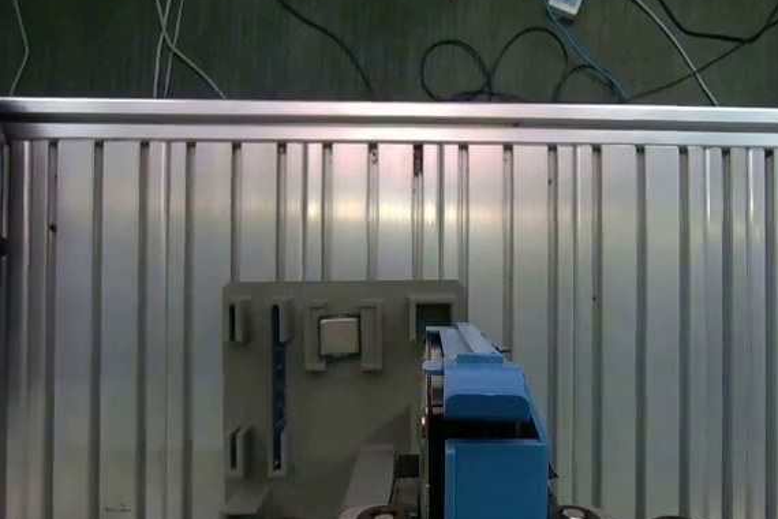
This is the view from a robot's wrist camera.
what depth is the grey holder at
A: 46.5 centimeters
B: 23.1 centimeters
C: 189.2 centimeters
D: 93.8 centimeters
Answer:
A
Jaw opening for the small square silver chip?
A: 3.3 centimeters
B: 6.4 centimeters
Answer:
A
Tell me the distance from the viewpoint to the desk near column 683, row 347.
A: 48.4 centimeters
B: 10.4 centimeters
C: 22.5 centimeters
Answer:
A
